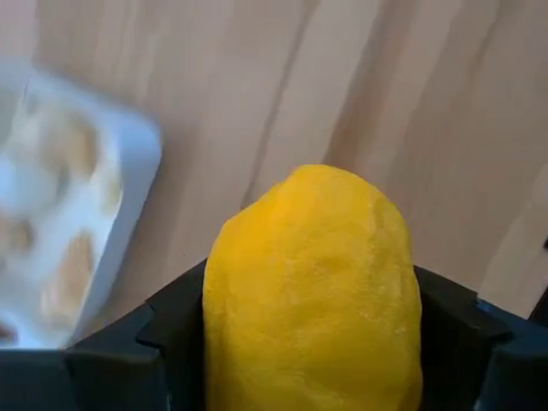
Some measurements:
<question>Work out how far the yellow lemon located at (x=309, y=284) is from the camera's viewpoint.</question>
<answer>The range from the camera to the yellow lemon located at (x=309, y=284) is 7.1 centimeters.</answer>
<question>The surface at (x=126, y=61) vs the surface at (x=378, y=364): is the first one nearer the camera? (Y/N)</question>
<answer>N</answer>
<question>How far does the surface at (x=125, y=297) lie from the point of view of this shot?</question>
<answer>The z-distance from the camera to the surface at (x=125, y=297) is 31.7 centimeters.</answer>
